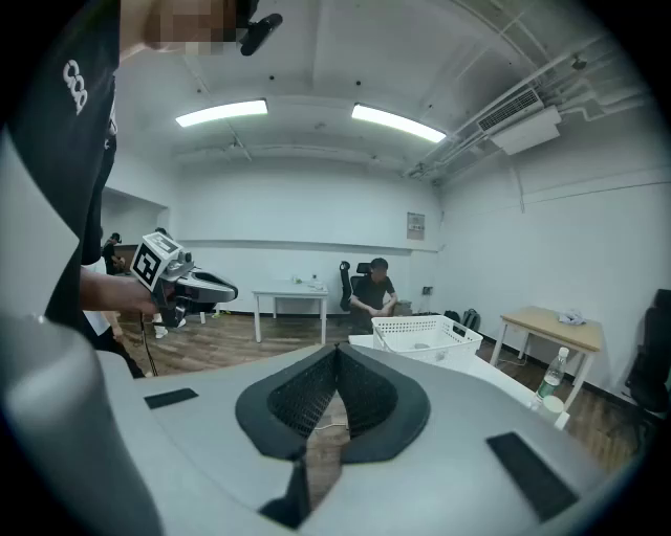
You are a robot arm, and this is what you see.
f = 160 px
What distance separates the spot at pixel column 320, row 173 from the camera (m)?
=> 2.76 m
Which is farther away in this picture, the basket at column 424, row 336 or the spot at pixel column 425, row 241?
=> the spot at pixel column 425, row 241
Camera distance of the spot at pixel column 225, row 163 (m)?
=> 2.49 m
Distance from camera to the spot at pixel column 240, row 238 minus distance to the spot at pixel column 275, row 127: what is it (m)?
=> 0.72 m
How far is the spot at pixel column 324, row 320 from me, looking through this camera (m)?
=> 2.07 m
